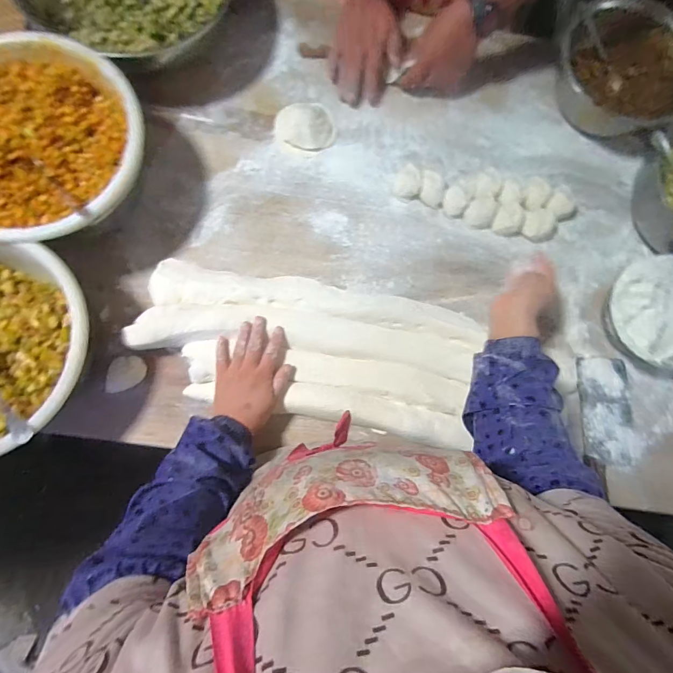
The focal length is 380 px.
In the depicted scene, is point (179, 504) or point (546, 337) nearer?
point (179, 504)

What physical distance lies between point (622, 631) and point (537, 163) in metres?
0.715

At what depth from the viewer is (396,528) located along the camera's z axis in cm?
24.2

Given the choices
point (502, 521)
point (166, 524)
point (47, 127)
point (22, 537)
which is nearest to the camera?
point (502, 521)

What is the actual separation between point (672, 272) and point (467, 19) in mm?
519

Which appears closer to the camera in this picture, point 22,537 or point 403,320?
point 403,320

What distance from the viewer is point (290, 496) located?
26.4cm

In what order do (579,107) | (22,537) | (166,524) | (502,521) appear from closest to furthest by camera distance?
(502,521), (166,524), (579,107), (22,537)

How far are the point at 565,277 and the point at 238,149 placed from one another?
2.048ft

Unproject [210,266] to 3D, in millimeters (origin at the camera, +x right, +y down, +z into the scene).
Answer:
(-208, -116, 620)

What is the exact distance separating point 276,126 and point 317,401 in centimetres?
48.9

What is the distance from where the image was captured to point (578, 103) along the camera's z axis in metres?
0.691

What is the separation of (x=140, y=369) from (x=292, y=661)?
503 mm

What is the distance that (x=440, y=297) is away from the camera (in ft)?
2.152

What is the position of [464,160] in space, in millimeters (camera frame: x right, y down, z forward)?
(239, -328, 700)

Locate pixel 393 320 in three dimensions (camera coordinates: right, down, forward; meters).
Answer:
(0.091, -0.026, 0.604)

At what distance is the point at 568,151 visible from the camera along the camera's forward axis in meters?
0.703

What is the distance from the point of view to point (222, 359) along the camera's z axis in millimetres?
562

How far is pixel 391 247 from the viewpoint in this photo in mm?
655

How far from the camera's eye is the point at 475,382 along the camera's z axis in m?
0.491

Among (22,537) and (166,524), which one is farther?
(22,537)

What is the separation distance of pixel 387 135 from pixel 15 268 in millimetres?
644

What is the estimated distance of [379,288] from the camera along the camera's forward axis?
0.639 meters
